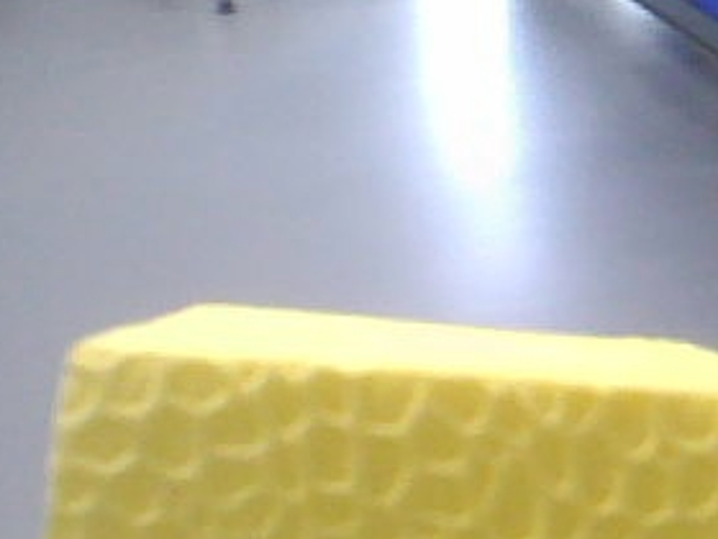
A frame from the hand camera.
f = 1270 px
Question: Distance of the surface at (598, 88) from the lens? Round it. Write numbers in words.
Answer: ten feet

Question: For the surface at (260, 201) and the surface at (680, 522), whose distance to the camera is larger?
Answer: the surface at (260, 201)

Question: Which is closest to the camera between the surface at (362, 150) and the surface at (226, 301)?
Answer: the surface at (226, 301)

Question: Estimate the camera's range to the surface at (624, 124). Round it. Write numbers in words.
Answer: nine feet

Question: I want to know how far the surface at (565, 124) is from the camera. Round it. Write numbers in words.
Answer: nine feet

